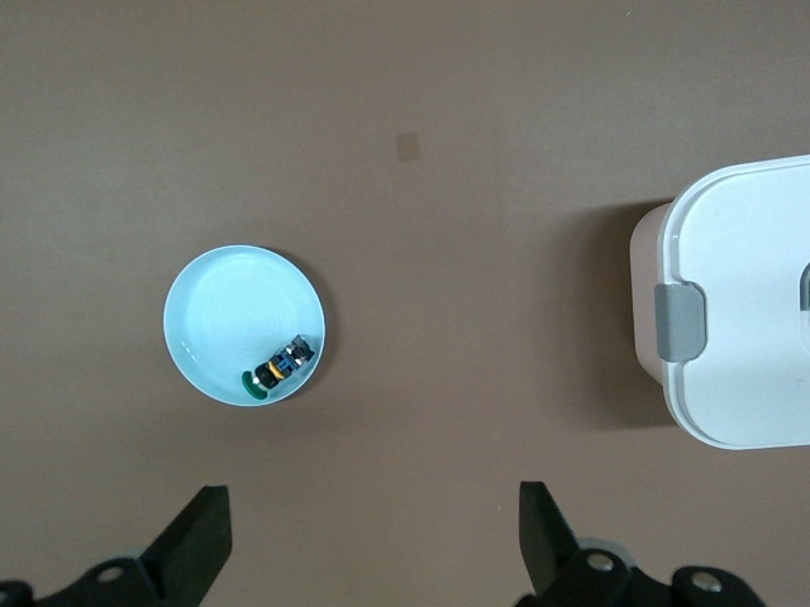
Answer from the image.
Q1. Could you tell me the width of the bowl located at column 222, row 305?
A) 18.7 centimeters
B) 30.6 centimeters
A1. A

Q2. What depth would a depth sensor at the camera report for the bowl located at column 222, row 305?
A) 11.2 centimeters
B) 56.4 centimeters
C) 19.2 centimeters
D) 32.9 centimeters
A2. B

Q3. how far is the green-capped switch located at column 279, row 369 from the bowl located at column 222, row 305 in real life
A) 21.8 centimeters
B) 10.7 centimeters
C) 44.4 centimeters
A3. B

